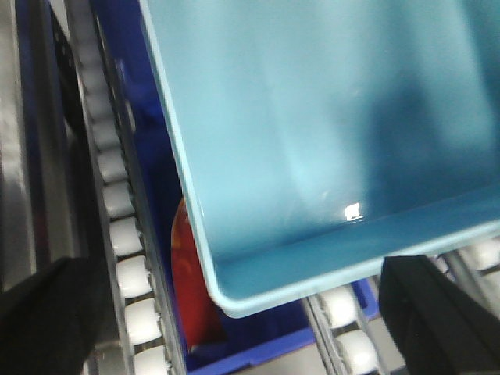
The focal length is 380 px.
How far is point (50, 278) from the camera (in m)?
0.091
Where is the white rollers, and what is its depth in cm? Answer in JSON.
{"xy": [129, 273], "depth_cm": 30.9}
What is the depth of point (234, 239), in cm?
29.1
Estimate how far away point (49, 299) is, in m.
0.088
